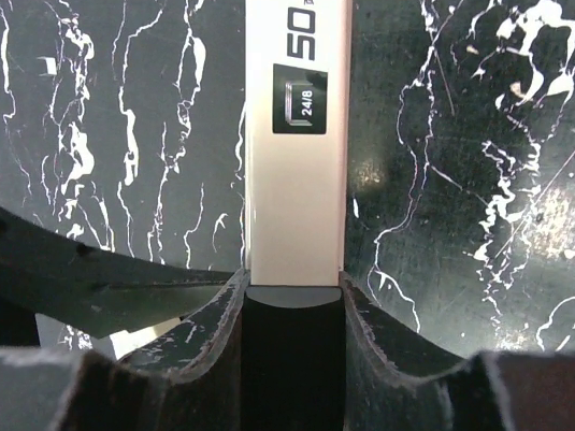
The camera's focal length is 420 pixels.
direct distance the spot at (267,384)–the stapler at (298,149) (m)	0.067
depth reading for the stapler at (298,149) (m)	0.119
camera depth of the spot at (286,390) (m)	0.117
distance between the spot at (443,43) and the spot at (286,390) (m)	0.169
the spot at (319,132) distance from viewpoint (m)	0.118
